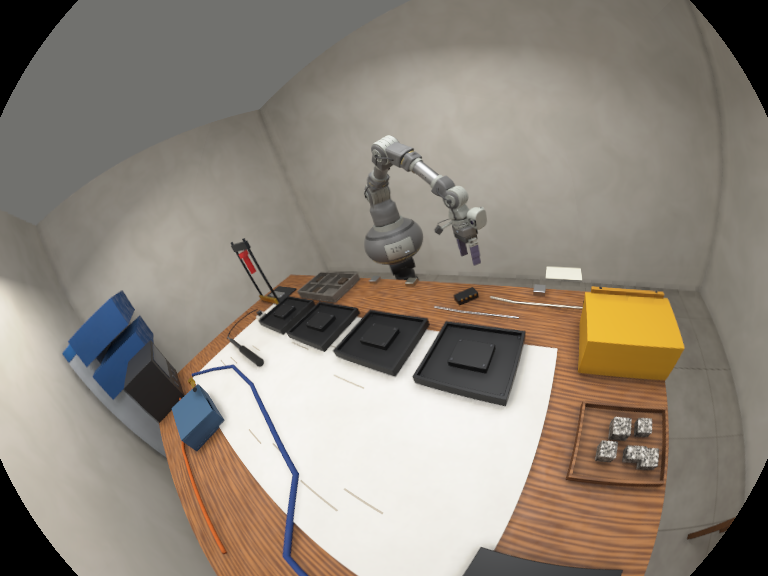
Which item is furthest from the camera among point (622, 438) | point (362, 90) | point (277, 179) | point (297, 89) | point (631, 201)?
point (277, 179)

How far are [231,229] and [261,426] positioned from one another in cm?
251.2

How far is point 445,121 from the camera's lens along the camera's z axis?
64.67 inches

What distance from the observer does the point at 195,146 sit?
6.461 ft

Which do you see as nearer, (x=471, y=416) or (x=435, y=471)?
(x=435, y=471)

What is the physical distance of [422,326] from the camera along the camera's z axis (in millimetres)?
872

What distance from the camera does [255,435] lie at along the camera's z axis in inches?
27.32

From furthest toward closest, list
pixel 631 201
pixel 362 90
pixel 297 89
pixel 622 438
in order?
pixel 297 89 > pixel 362 90 > pixel 631 201 > pixel 622 438

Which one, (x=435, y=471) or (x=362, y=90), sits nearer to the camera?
(x=435, y=471)

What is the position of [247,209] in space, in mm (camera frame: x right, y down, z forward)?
(-1639, -943, 2639)

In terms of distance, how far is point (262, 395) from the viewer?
33.85 inches

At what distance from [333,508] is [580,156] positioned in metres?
2.231

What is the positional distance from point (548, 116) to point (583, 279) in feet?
4.457

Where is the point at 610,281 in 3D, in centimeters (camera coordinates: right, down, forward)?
(193.5, -5.6, 155.3)

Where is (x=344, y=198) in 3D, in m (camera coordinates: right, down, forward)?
(-0.446, -1.010, 2.714)

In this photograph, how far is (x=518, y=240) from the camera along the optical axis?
1914 mm

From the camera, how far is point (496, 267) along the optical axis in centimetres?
219.3

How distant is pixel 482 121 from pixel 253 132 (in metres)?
2.702

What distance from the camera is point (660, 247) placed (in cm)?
110.6

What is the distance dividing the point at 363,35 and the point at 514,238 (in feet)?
7.326

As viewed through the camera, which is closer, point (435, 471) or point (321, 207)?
point (435, 471)

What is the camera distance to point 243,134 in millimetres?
2405

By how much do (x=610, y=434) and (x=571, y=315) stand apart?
0.451m
